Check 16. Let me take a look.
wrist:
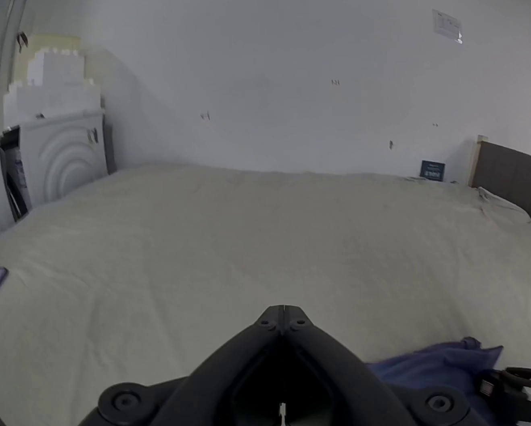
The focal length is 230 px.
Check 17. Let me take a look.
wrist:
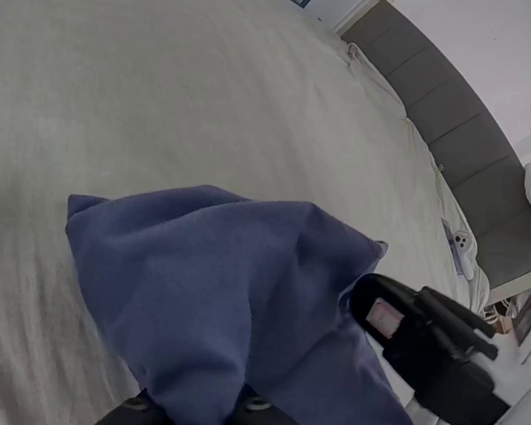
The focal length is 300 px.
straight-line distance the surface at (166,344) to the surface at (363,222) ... 317 millimetres
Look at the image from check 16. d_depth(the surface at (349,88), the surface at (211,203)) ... 290 millimetres
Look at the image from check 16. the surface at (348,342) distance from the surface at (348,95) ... 1092 millimetres
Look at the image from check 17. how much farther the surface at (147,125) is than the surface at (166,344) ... 105 millimetres
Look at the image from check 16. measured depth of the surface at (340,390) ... 50 millimetres
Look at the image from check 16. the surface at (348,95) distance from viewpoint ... 987 millimetres
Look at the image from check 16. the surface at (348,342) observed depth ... 271 millimetres
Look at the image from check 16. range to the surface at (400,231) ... 543 millimetres
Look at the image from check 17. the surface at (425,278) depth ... 461 millimetres
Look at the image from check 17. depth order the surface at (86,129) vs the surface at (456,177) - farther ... the surface at (456,177)
